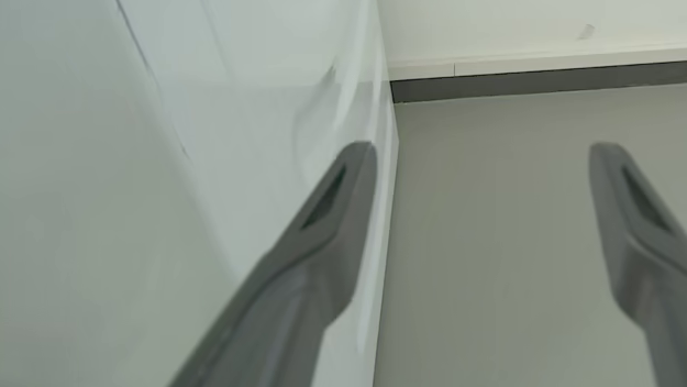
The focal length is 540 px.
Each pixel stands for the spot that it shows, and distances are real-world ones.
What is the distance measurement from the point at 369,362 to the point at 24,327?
0.306 metres

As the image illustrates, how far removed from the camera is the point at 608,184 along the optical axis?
0.093 m

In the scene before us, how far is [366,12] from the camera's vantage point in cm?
62.5

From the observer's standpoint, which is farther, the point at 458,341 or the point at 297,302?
the point at 458,341

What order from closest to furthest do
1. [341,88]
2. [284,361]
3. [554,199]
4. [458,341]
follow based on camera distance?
[284,361] < [341,88] < [458,341] < [554,199]

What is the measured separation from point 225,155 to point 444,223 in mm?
483

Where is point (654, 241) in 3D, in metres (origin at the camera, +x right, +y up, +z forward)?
(0.049, -0.008, 0.079)

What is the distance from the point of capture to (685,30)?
73.5 centimetres

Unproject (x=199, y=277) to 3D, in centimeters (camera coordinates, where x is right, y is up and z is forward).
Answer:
(-6.2, -3.6, 27.0)

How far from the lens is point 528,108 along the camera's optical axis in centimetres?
83.9

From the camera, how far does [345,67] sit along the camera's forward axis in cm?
50.3

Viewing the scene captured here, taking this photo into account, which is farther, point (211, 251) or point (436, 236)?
point (436, 236)

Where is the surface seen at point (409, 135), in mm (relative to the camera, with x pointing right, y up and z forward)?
(101, 91, 850)

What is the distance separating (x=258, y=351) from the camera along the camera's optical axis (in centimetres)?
7.4

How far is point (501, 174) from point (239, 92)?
0.540 metres

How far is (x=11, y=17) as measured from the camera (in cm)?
18.7

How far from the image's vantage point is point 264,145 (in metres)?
0.302

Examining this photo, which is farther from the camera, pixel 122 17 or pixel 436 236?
pixel 436 236

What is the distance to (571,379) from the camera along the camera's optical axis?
51.3 cm

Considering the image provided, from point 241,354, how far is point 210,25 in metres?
0.196

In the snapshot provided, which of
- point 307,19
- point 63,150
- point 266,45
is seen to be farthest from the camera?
point 307,19

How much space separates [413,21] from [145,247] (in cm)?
65.8

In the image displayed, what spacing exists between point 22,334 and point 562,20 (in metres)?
0.740
